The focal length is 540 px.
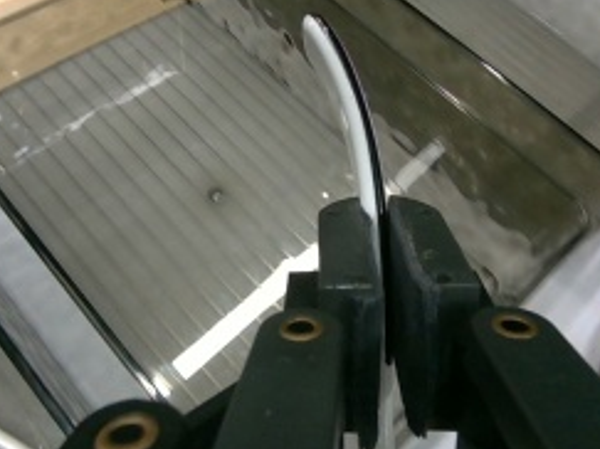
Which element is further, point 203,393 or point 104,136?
point 104,136

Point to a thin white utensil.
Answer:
(346,104)

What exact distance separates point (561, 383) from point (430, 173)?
0.222 meters

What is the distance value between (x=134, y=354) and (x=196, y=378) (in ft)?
0.092

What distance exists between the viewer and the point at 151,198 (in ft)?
0.862

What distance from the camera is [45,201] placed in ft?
0.845

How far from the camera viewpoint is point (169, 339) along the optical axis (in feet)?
0.767

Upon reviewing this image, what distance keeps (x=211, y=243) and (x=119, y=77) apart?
0.112 meters

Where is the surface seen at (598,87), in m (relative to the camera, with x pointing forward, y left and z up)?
(0.327, -0.191, 0.087)

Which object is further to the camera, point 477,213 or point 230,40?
point 230,40

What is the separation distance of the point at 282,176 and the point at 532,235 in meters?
0.131

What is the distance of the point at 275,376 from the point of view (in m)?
0.061

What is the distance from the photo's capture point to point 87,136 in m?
0.275

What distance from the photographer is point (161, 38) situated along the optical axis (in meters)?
0.310

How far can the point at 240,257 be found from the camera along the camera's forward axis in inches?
9.96

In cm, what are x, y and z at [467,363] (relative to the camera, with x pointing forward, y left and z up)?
(7.0, -2.2, -1.8)

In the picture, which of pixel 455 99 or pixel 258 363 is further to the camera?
pixel 455 99

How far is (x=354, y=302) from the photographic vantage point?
7.6 centimetres
